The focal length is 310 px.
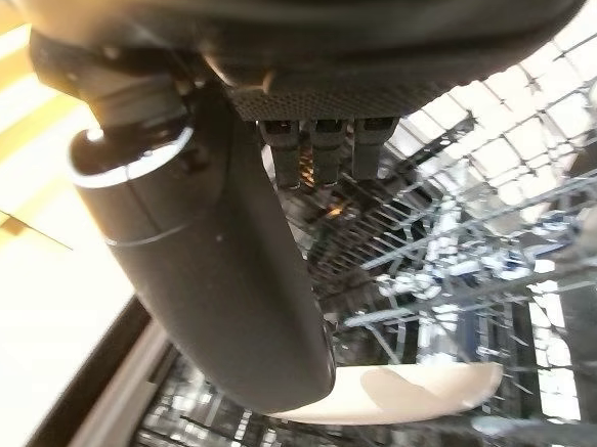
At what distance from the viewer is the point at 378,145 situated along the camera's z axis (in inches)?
5.34

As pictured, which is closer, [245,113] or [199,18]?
[199,18]

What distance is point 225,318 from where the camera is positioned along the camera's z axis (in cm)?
5.8

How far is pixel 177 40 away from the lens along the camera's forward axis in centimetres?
4.1

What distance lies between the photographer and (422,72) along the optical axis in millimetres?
52

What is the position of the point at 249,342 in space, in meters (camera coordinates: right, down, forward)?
(-0.010, 0.024, 0.062)

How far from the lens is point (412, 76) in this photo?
5.3 cm

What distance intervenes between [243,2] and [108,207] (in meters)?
0.03

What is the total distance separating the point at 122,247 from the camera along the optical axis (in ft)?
0.16

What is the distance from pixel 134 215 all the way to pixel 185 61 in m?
0.02

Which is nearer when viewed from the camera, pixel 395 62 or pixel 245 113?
pixel 395 62

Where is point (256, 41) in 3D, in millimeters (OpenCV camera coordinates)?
(-6, -25, 44)

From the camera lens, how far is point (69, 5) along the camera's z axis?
0.120ft

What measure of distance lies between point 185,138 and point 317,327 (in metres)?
0.05

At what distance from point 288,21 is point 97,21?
0.076 feet

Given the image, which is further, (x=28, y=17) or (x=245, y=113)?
(x=245, y=113)

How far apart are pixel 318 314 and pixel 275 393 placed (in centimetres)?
2.2

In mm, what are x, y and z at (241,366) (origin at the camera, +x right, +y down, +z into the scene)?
(-13, 32, 67)

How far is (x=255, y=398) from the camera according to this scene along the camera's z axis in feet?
0.24

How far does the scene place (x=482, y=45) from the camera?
4.8cm
